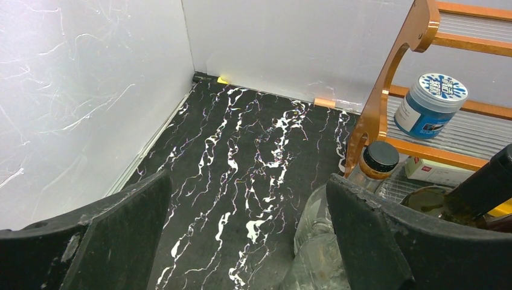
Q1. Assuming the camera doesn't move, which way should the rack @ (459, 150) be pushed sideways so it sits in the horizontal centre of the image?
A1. left

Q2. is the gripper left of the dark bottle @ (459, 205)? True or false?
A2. true

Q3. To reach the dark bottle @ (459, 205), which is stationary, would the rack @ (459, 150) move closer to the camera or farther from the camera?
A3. closer

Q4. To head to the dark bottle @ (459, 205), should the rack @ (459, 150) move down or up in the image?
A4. down

